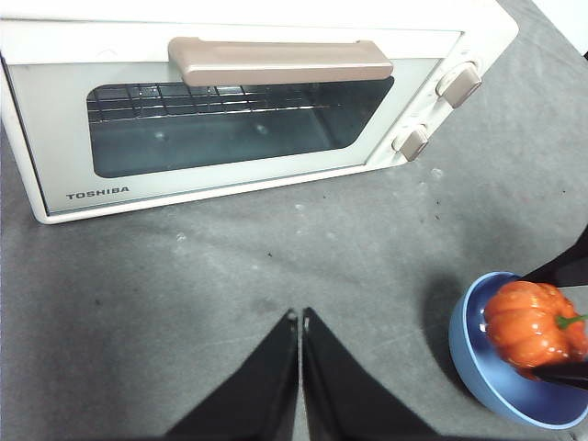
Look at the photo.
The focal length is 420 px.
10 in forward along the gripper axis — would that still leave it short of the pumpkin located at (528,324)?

No.

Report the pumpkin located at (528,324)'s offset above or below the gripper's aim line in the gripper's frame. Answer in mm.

Move 122 mm down.

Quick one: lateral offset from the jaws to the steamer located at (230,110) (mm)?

It comes to 72 mm left.

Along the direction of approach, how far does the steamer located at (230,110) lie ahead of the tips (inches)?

About 12.7 in.

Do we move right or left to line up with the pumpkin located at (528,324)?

Going by the photo, right.

